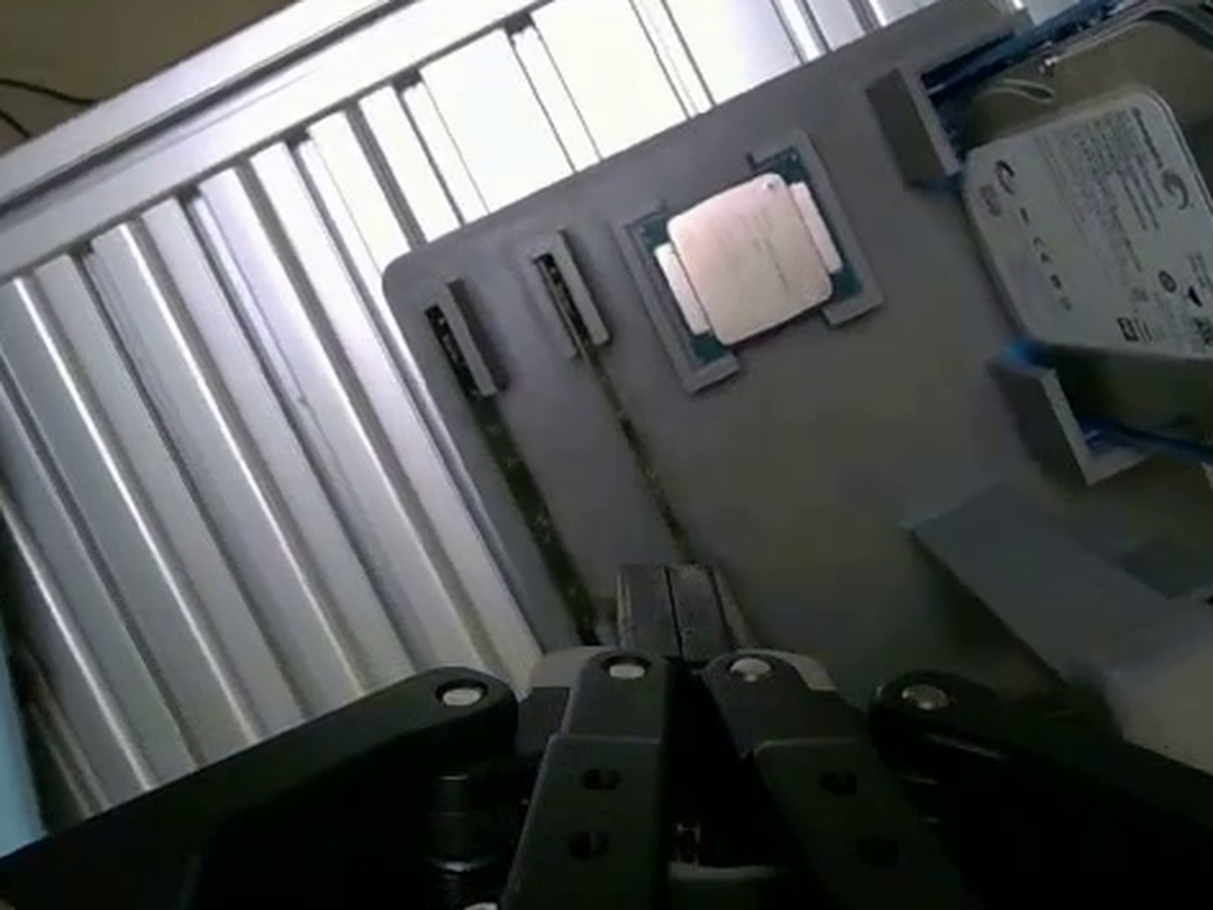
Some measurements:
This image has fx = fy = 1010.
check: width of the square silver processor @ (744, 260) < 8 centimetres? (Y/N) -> Y
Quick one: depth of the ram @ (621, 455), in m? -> 0.315 metres
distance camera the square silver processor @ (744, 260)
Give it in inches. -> 11.7 inches
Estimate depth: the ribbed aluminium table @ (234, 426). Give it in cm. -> 32.9 centimetres
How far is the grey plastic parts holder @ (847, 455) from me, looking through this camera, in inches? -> 12.3 inches
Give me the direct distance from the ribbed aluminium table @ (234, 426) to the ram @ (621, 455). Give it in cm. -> 12.7 centimetres
